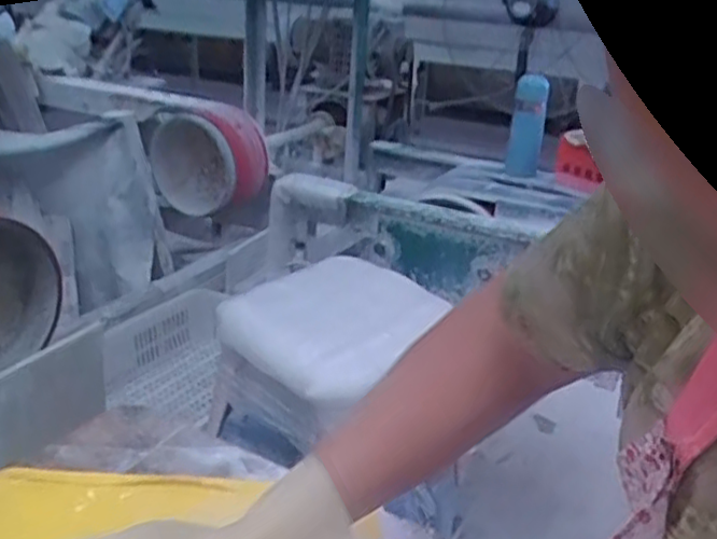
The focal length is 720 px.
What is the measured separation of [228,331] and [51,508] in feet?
1.959

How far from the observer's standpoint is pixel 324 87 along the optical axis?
2.726 meters

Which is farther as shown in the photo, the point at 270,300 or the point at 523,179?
the point at 523,179

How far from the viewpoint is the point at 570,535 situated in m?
1.644

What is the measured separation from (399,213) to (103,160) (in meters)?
0.994

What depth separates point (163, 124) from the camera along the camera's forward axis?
2128 millimetres

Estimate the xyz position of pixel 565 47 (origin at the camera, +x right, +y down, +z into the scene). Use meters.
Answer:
(0.772, -0.824, 2.695)

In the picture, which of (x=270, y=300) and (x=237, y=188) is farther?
(x=237, y=188)

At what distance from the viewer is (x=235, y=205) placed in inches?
86.46

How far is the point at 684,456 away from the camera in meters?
0.262

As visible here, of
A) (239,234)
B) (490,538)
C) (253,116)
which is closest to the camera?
(490,538)

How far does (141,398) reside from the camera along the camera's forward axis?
1727mm

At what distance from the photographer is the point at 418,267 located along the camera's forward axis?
1.448m

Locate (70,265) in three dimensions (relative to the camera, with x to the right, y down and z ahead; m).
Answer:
(-0.873, -0.011, 2.194)

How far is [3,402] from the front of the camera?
1036 mm

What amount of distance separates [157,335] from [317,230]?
2.072 ft

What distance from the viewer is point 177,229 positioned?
216.9cm

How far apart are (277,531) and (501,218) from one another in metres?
1.042

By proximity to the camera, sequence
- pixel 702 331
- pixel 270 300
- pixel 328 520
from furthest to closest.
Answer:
pixel 270 300
pixel 328 520
pixel 702 331

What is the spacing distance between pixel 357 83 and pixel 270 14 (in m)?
0.474

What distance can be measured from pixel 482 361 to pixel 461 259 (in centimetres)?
97.6

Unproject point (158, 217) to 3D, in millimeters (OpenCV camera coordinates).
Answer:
(-593, -155, 2150)

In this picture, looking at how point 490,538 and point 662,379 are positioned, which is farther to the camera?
point 490,538
